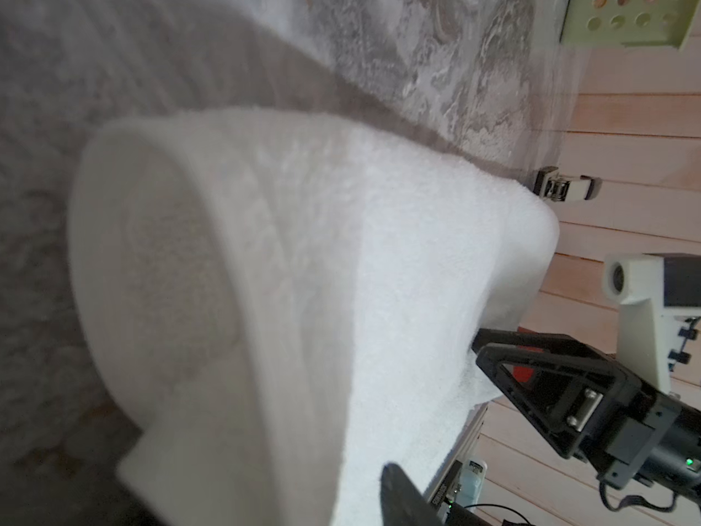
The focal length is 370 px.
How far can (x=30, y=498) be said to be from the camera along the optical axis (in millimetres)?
55

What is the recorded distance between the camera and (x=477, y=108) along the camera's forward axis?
218mm

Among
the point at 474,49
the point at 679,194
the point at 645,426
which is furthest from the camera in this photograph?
the point at 679,194

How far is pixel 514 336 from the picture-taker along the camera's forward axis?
32.3 cm

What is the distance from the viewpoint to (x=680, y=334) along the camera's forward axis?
29.1 cm

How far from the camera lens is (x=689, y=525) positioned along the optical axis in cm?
65.5

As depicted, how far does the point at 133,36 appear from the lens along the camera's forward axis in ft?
0.179

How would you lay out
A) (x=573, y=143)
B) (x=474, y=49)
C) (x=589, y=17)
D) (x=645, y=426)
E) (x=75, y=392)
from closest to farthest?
(x=75, y=392)
(x=474, y=49)
(x=645, y=426)
(x=589, y=17)
(x=573, y=143)

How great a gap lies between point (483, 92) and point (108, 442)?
22.6 cm

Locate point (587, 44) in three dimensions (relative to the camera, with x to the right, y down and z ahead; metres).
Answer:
(0.198, -0.176, 0.367)

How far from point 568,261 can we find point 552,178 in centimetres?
26.8

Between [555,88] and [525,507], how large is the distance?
2.250 ft

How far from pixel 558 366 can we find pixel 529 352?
1.8 cm

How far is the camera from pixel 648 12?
0.338 meters

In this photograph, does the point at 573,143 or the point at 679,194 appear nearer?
the point at 679,194

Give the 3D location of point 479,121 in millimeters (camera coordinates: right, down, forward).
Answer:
(69, -74, 227)

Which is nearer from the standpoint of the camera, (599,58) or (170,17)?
(170,17)

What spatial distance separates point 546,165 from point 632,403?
13.09 inches

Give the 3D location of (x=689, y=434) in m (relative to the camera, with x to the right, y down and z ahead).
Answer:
(0.220, 0.107, 0.288)

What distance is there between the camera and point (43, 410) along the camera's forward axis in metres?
0.054

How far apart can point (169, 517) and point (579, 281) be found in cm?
75.7

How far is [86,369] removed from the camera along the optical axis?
59 mm

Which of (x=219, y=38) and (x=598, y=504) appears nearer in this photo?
(x=219, y=38)
